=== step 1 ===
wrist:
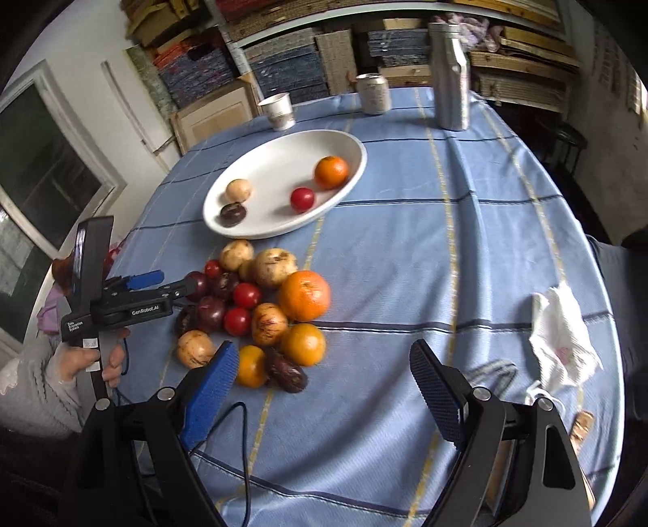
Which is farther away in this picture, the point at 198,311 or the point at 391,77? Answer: I think the point at 391,77.
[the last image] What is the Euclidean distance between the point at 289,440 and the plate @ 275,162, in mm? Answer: 420mm
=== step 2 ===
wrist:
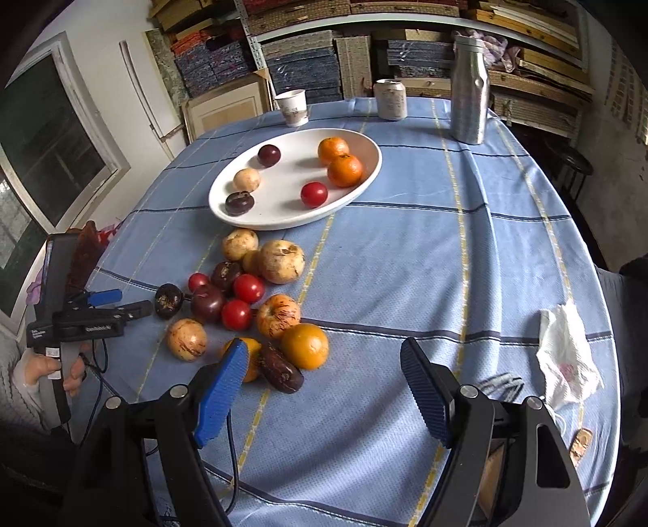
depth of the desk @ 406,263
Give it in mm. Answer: The camera is 241mm from the desk @ 406,263.
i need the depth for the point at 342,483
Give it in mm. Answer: Depth: 137mm.
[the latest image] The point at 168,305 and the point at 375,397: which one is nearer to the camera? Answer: That would be the point at 375,397.
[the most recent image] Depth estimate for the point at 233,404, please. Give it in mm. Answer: Approximately 191mm.
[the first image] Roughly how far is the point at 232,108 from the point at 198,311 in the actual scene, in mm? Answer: About 1392mm.
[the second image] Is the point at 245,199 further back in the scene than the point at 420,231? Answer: Yes.
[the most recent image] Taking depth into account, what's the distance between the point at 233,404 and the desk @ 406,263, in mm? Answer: It's about 212mm.
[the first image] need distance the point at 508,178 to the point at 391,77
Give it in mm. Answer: About 1127mm, straight-line.
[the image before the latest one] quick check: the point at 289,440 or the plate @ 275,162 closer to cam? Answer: The point at 289,440, by the look of it.
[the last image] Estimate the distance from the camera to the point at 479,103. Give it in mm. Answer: It's roughly 288mm from the lens.
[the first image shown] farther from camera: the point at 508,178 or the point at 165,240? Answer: The point at 165,240, it's more distant.
